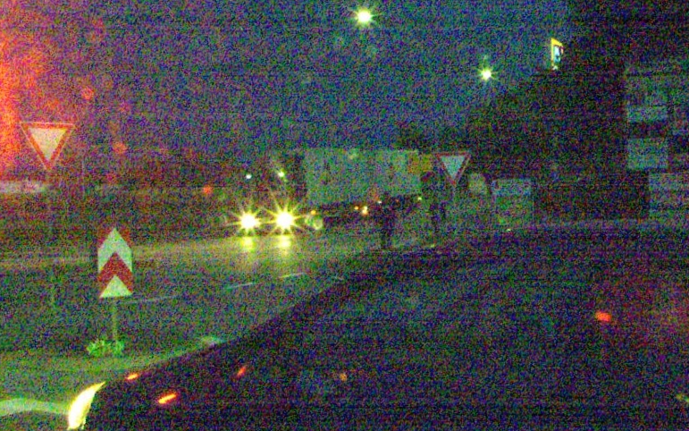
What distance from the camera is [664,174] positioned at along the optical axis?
1183 inches

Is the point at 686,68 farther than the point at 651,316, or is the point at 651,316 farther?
the point at 686,68

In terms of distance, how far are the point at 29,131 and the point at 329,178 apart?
31.9 meters

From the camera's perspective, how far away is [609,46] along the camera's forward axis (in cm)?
2563

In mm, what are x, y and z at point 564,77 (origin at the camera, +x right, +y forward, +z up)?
(6947, 27353, 4173)

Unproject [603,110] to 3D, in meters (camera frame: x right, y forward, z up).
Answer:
(7.95, 26.48, 3.08)

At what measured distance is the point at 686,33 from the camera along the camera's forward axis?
24.5 m

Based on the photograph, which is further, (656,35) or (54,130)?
(656,35)

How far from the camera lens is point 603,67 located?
84.5 feet

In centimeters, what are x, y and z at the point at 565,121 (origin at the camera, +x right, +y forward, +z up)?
(730, 2854, 299)

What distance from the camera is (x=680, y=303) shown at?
95.3 inches

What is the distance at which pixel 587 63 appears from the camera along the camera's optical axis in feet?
87.3

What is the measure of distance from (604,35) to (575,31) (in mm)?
880

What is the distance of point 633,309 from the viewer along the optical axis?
228cm

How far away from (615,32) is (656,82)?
250cm

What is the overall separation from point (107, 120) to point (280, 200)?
27.9 metres

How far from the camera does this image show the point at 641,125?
102 feet

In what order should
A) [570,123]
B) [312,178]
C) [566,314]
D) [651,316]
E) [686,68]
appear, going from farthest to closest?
[312,178], [570,123], [686,68], [566,314], [651,316]

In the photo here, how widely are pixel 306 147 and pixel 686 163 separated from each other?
22505 mm

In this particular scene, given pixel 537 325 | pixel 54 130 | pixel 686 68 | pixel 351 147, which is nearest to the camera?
pixel 537 325

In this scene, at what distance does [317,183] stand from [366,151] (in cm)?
666

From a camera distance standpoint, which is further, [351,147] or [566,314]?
[351,147]

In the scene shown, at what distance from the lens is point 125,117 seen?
47.1 feet
